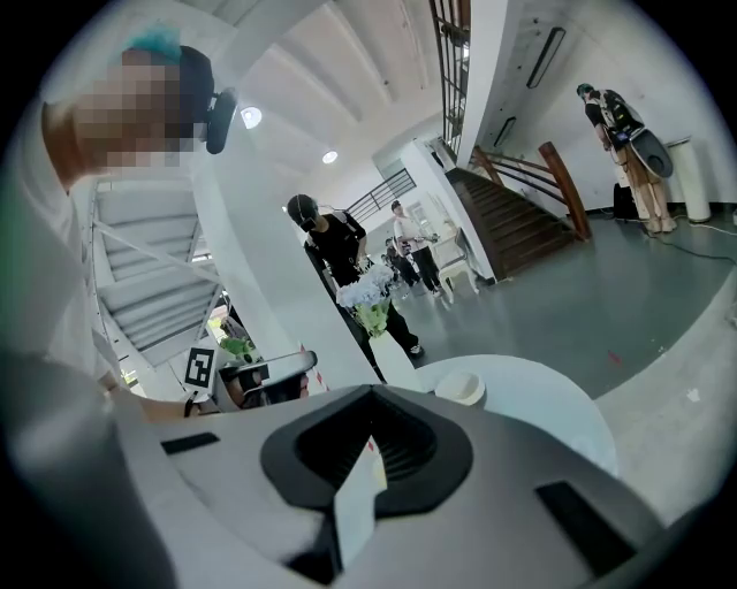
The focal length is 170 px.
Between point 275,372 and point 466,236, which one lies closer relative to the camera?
point 275,372

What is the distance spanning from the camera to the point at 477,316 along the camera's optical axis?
4.925 ft

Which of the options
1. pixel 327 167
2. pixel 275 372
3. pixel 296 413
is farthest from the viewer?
pixel 327 167

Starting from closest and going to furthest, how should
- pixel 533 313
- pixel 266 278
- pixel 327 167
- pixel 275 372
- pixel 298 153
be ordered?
pixel 275 372
pixel 266 278
pixel 533 313
pixel 298 153
pixel 327 167

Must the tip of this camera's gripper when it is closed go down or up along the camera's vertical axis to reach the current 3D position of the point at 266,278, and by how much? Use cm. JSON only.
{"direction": "up", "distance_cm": 10.9}

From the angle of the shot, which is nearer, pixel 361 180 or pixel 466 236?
pixel 466 236

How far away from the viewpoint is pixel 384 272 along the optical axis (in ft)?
1.199

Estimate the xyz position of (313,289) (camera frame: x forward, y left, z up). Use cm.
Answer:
(59.5, 20.4, 3.2)

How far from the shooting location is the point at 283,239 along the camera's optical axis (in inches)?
21.88

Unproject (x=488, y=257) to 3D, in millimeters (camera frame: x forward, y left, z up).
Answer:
(1807, -1381, 490)

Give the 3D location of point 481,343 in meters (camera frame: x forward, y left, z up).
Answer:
(1.151, -0.818, -0.334)

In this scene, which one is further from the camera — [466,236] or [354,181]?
[354,181]

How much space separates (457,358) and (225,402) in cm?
54.4

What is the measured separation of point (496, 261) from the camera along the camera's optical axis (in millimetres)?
1782

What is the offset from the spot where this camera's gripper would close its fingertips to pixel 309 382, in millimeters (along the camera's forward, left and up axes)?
(138, 89, -76)

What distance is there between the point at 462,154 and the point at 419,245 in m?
3.473

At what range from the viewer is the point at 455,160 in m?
4.167

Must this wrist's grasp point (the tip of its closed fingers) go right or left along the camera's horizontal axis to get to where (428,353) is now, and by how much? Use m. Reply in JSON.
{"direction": "right", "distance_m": 0.497}

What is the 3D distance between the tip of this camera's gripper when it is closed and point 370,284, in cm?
22.7

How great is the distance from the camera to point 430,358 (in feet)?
4.423

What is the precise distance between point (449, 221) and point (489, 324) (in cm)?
177.1

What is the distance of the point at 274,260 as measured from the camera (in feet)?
1.622

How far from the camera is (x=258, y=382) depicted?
0.636ft

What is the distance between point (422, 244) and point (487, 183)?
235.7 cm

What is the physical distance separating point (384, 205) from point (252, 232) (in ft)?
18.557

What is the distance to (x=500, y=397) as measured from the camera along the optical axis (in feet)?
0.920

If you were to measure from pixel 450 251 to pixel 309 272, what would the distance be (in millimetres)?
2418
